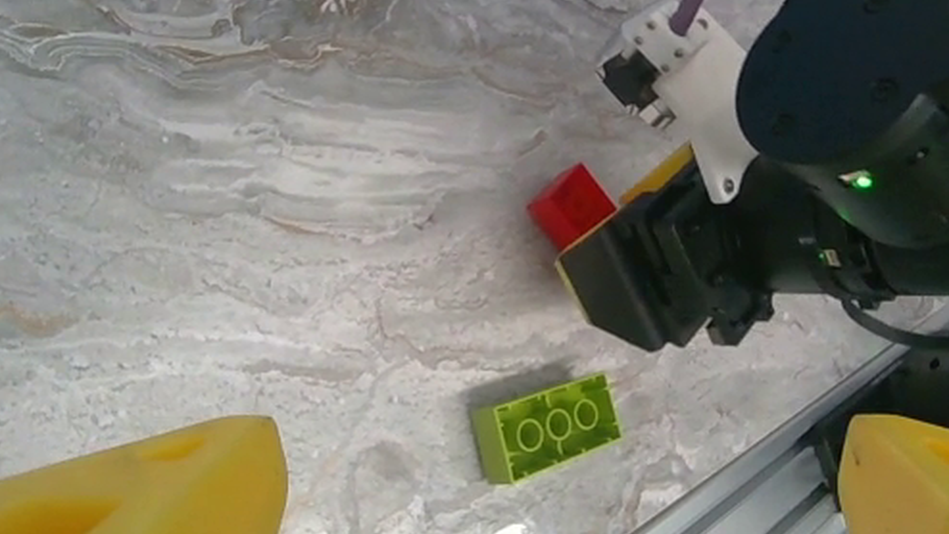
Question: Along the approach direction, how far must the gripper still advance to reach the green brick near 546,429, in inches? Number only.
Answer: 6.9

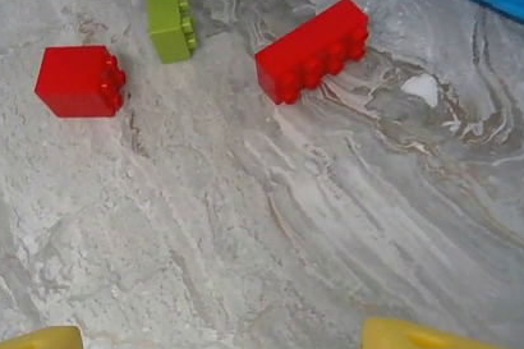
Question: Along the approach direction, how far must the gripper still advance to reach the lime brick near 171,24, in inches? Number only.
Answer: 8.9

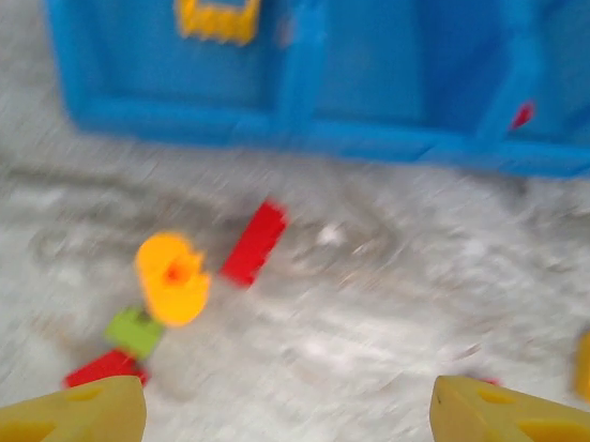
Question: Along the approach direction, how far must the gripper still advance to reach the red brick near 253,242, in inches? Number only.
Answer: 7.9

